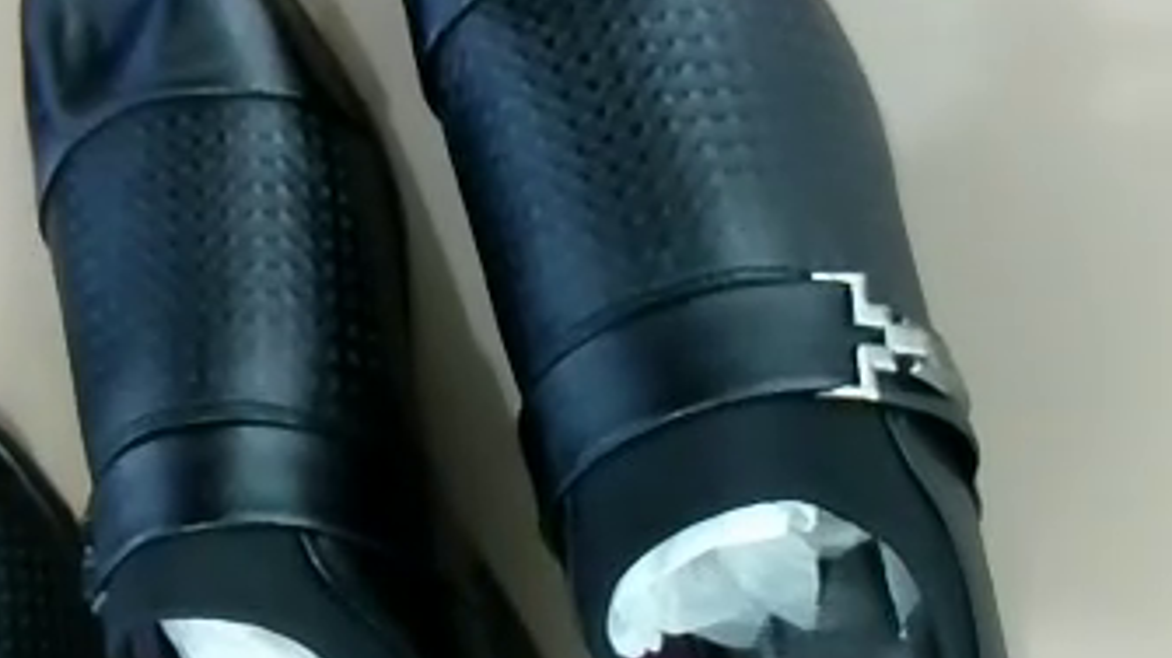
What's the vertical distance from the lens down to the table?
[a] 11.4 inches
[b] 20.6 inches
[a] 11.4 inches

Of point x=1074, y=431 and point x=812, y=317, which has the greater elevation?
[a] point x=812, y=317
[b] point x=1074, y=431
[a] point x=812, y=317

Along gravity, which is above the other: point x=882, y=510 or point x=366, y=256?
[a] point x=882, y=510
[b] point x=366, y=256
[a] point x=882, y=510

